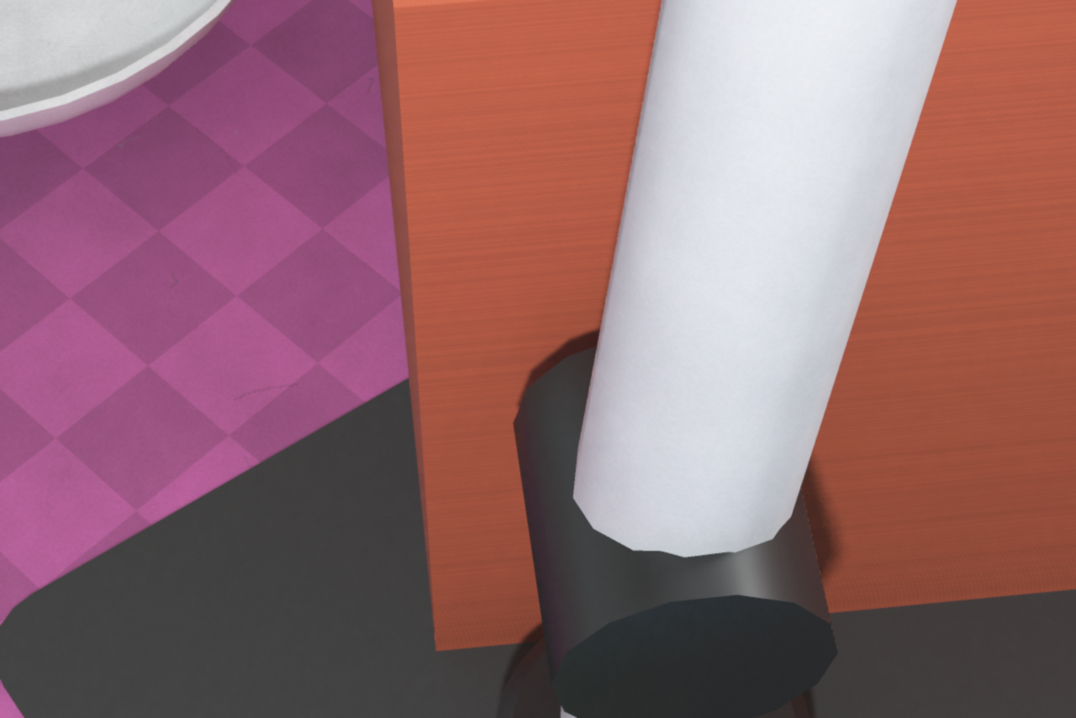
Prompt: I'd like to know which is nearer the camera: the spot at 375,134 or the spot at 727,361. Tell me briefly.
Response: The spot at 727,361, it seems.

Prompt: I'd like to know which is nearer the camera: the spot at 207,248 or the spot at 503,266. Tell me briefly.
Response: The spot at 503,266, it seems.

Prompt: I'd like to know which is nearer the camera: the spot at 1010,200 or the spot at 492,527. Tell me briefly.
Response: The spot at 1010,200, it seems.

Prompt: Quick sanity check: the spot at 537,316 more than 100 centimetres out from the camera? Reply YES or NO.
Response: NO

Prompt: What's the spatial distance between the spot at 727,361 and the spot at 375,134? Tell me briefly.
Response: Best guess: 30.4 centimetres.

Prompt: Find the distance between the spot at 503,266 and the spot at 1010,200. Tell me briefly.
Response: It's about 9.6 centimetres.

